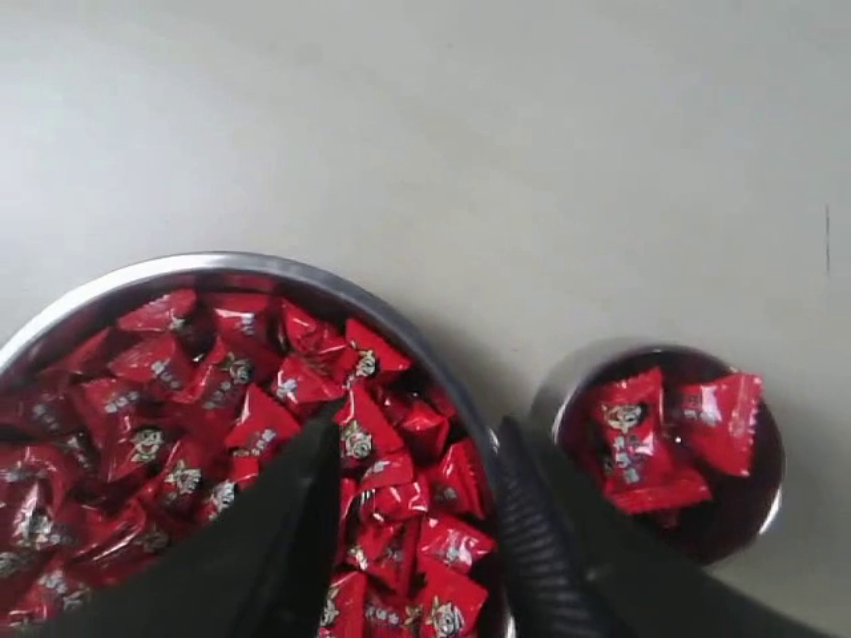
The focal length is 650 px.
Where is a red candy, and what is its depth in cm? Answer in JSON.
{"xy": [713, 412], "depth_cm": 18.9}
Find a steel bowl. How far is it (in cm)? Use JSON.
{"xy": [716, 528], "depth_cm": 20.0}
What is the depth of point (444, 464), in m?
0.257
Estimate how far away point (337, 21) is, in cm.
29.5
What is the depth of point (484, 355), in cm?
27.5
